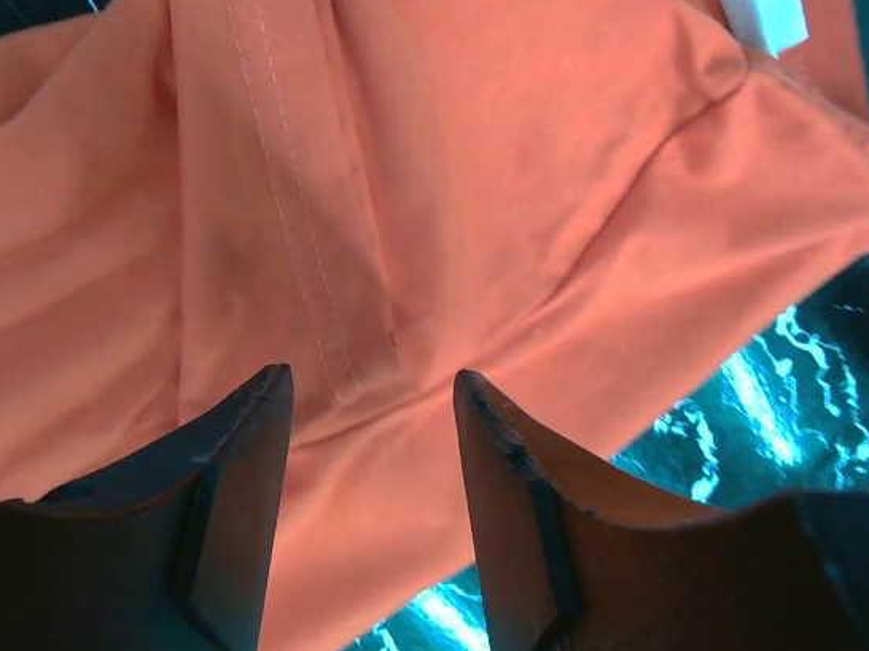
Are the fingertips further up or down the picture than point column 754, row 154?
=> Down.
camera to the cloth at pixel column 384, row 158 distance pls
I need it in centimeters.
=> 15.5 centimetres.
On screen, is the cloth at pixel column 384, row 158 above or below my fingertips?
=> Above.
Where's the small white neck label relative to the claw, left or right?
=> Right.
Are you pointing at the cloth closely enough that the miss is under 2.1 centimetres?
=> No.
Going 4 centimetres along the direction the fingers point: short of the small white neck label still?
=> Yes.
